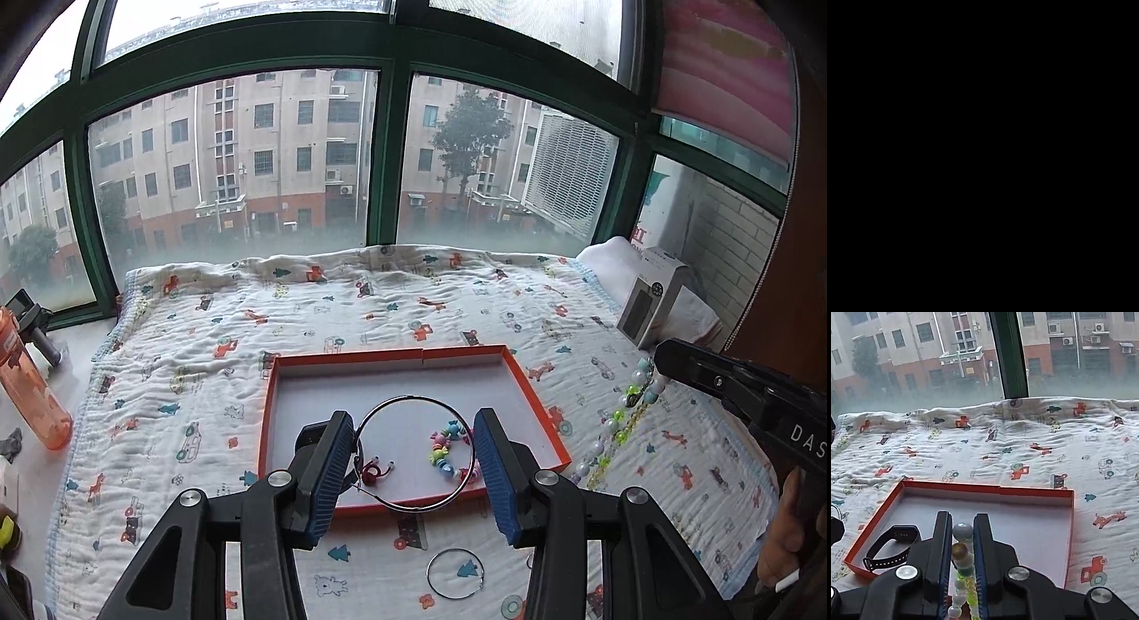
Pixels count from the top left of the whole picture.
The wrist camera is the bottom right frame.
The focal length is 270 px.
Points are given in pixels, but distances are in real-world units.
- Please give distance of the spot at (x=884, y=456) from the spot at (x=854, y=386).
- It's about 27 cm.
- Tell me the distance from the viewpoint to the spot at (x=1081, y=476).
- Its depth is about 44 cm.
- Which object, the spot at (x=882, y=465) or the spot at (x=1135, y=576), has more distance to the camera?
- The spot at (x=882, y=465) is the farther one.
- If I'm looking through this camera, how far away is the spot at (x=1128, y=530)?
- I'd estimate 34 cm.
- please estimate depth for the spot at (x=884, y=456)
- Its depth is about 59 cm.
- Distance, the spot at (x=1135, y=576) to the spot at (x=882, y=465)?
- roughly 53 cm
